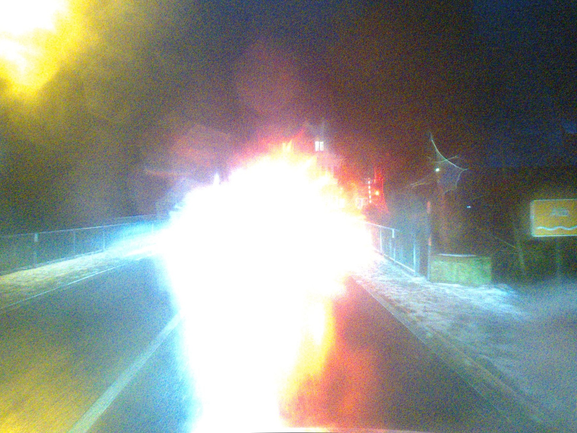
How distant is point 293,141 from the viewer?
73.3 metres

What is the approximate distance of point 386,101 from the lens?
34.4 m

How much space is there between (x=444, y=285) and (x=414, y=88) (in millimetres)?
25988

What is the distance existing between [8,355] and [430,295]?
21.8 ft

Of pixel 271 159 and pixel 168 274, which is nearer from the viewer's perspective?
pixel 168 274

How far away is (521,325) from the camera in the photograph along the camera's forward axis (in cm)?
748

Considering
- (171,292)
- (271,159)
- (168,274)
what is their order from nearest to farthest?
(171,292) → (168,274) → (271,159)

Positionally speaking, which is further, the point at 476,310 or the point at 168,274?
the point at 168,274

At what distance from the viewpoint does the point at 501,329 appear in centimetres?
727

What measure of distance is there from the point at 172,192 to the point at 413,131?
48.3m

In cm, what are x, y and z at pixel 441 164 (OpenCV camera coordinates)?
(884, -287, 3360)

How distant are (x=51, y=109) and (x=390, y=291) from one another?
19905 mm

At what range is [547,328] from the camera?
717 cm

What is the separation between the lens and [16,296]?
11.0 m

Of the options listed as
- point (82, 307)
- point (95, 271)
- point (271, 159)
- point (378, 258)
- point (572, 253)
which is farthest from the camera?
point (271, 159)

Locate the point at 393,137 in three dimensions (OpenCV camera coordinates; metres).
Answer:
(6.16, -4.38, 33.83)

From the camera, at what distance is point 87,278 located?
45.0 ft

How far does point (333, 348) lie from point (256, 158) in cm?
6836

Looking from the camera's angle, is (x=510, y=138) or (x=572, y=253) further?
(x=572, y=253)

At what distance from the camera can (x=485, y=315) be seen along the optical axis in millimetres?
8244

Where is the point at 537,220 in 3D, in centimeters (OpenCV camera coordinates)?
(425, 6, 986)

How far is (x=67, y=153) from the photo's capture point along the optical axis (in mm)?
26272

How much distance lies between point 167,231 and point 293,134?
143 ft
